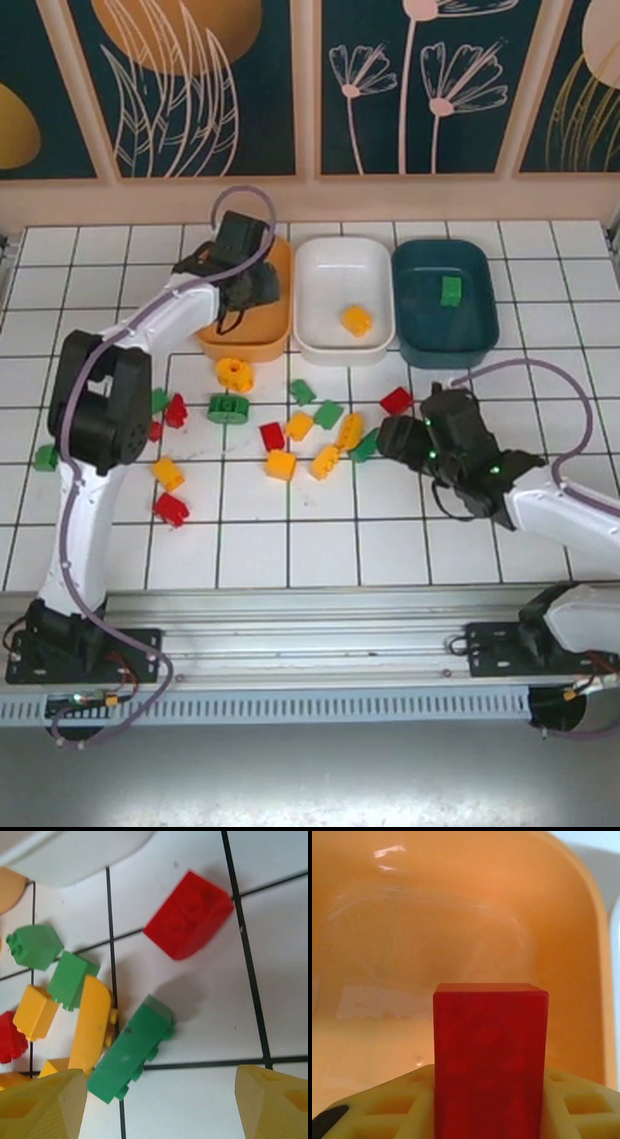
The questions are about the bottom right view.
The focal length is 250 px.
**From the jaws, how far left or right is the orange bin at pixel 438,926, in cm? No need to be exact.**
left 3

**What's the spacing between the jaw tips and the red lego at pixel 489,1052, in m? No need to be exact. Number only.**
0.03

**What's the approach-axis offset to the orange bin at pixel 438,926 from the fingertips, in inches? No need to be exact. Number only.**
4

